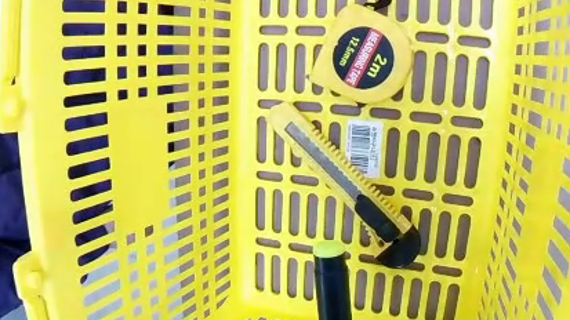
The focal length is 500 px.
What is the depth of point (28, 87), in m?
0.195
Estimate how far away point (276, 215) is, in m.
0.382
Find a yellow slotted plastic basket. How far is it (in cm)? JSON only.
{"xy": [162, 21], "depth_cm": 26.3}
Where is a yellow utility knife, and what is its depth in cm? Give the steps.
Location: (395, 232)
Edges: (269, 114), (413, 261)
Size in the image = sqrt((413 - 269)^2 + (261 - 114)^2) = 206 px
Physical size ≈ 14.5 cm
Depth = focal length * physical size / size in the image = 500 * 14.5 / 206 = 35.2 cm
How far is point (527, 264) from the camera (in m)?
0.227
